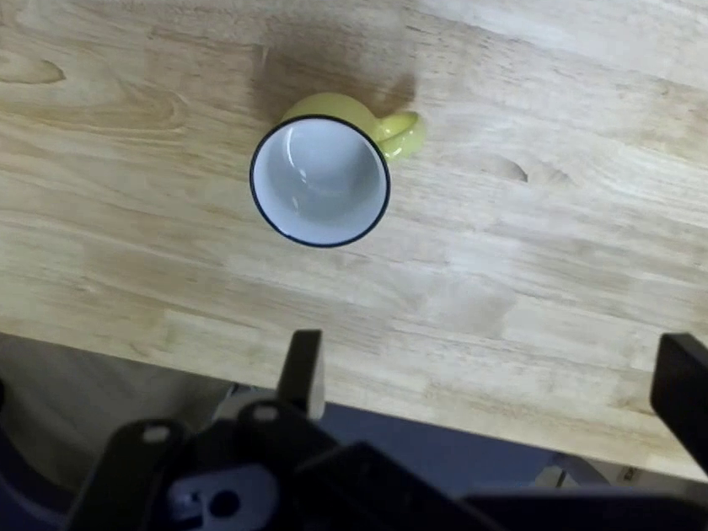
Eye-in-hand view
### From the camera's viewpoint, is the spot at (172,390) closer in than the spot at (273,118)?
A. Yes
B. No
B

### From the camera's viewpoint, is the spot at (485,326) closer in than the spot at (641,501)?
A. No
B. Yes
A

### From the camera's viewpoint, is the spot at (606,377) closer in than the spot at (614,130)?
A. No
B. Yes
A

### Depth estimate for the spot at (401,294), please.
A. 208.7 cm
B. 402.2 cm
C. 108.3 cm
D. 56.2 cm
D

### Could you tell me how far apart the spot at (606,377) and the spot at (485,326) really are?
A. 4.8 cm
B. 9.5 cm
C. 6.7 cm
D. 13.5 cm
D

